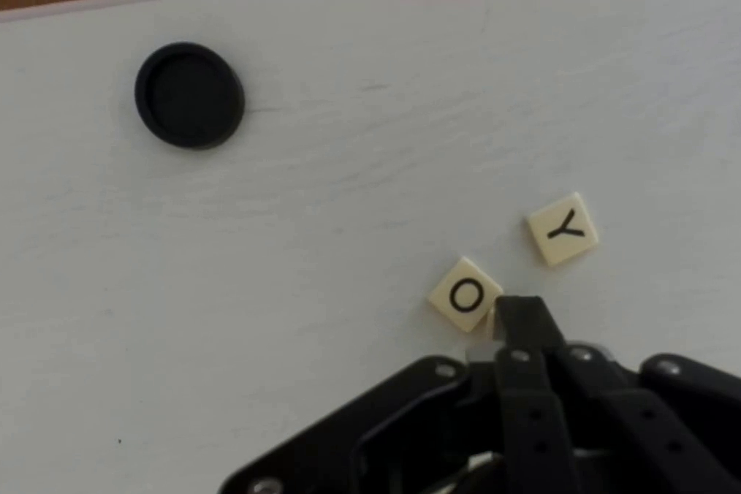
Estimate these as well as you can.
gripper opening for the black round cap = 3.3cm
depth at the black round cap = 16.8cm
